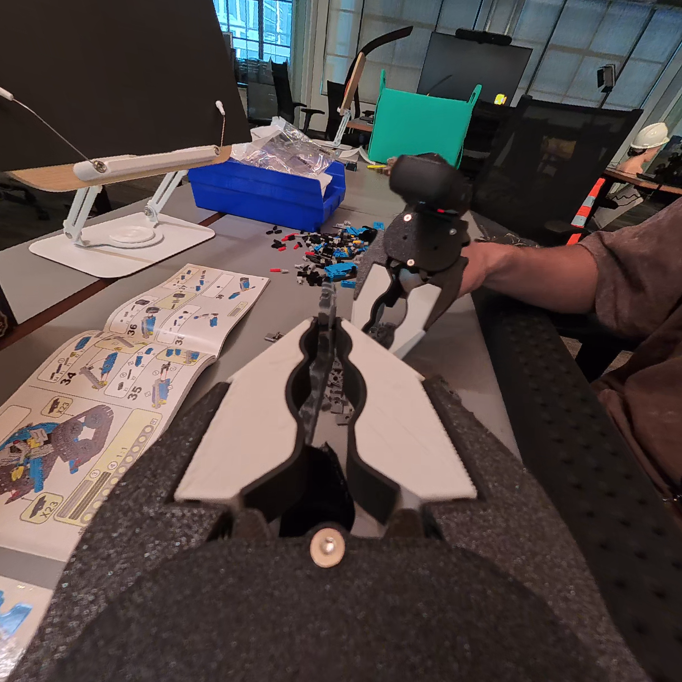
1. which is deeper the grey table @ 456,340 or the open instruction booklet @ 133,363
grey table
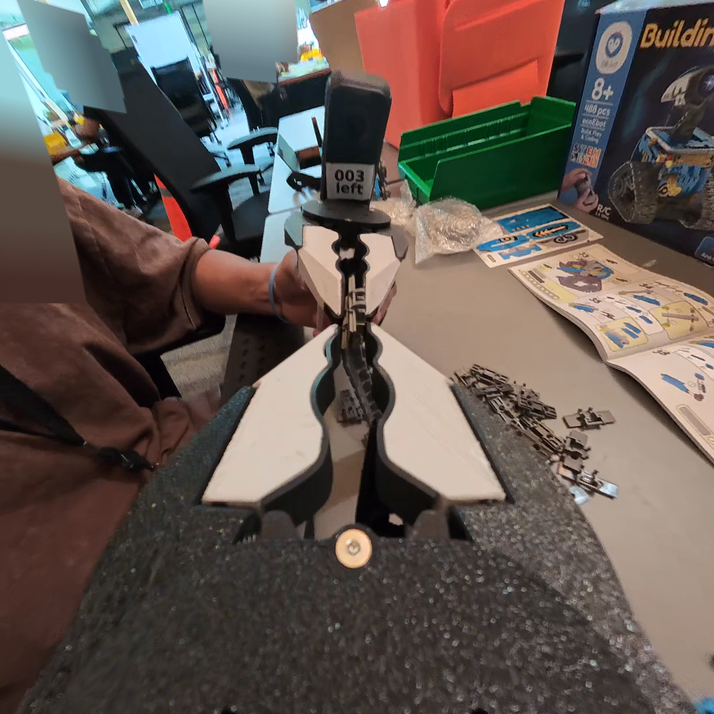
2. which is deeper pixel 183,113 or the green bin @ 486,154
pixel 183,113
